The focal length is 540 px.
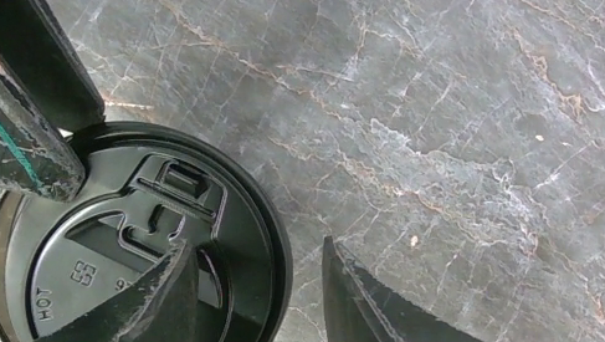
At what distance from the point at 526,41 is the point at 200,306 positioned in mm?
195

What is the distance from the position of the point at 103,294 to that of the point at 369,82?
15.8 centimetres

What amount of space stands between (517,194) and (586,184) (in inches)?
1.25

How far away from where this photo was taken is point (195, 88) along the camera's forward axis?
25.7 cm

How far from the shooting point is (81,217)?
0.150m

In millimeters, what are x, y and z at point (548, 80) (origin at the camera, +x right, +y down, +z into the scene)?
(113, -41, 257)

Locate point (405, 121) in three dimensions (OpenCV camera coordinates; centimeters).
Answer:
(4.8, -2.3, 25.7)

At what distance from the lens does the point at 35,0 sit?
0.441ft

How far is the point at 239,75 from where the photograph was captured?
0.257m

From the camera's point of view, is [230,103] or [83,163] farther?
[230,103]

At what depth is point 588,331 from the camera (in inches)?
10.09

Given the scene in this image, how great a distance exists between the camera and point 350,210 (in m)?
0.257

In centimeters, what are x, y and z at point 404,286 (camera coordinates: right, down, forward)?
(4.8, 5.5, 25.7)

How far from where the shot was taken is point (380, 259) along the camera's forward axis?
0.257 m

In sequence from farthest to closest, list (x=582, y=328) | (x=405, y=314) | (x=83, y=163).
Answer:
(x=582, y=328)
(x=83, y=163)
(x=405, y=314)

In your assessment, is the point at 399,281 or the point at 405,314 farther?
the point at 399,281

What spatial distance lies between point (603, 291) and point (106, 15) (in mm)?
269

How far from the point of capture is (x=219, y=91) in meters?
0.257

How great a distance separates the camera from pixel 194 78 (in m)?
0.257

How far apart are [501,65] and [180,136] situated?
0.548 feet

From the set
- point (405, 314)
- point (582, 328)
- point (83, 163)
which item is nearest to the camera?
point (405, 314)

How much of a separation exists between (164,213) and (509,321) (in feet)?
0.598
